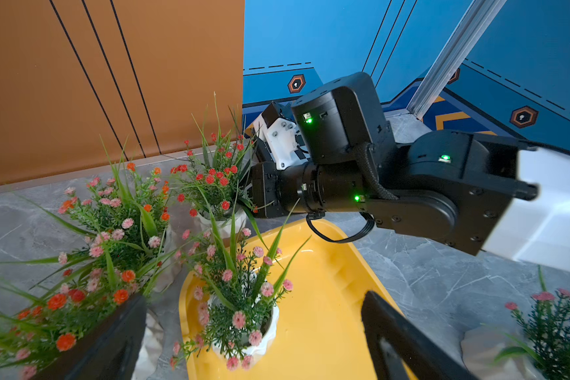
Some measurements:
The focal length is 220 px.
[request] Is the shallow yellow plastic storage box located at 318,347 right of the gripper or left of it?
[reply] Right.
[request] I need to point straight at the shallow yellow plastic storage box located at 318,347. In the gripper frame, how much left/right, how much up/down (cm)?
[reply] 8.6 cm to the right, 24.0 cm down.
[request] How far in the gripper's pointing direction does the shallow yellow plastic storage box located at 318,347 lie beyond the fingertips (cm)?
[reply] 10.9 cm.
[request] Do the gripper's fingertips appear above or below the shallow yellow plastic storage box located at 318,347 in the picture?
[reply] Above.
